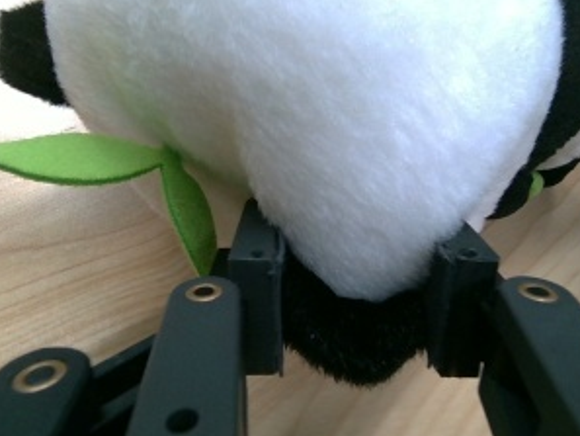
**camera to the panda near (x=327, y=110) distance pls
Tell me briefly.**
From the lens, the panda near (x=327, y=110) is about 8.3 centimetres away.

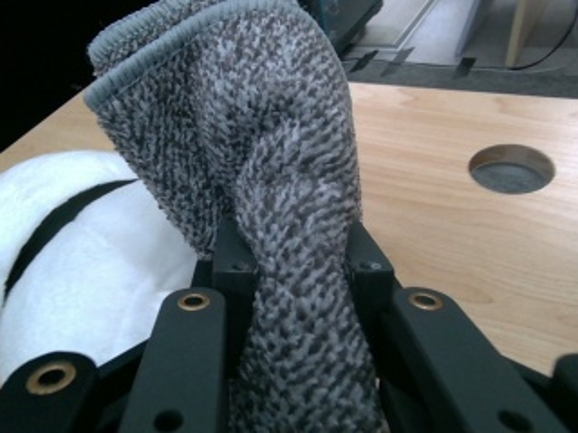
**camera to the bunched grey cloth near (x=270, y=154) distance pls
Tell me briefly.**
From the lens, the bunched grey cloth near (x=270, y=154) is about 8.1 centimetres away.

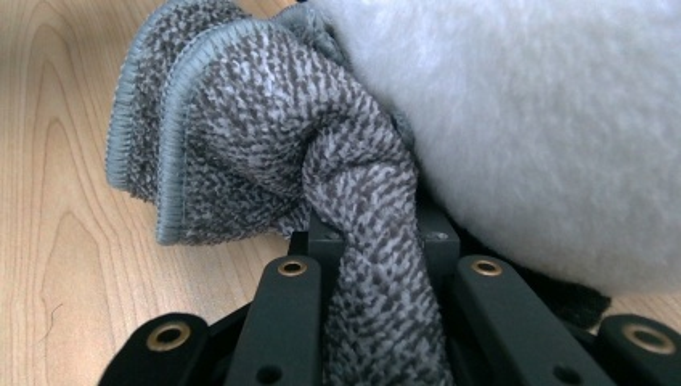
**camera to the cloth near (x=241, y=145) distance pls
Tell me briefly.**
From the lens, the cloth near (x=241, y=145) is about 7.8 centimetres away.

